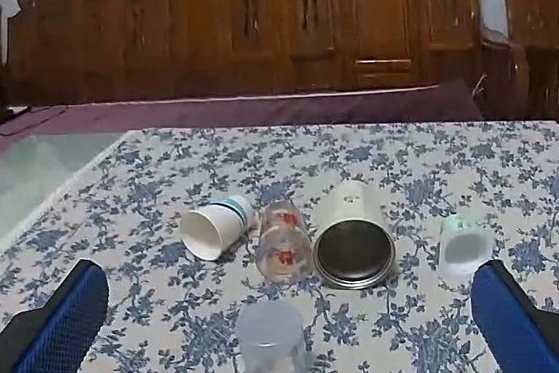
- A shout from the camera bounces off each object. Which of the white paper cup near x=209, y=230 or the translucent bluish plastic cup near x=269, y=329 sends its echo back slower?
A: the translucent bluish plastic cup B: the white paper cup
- B
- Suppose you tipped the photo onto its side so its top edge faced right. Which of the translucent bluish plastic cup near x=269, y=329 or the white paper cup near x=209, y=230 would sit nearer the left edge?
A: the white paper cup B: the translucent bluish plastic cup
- B
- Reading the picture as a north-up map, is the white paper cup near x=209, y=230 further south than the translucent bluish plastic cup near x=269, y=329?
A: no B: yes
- A
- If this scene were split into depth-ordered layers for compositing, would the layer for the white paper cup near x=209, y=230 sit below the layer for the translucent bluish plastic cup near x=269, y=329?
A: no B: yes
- B
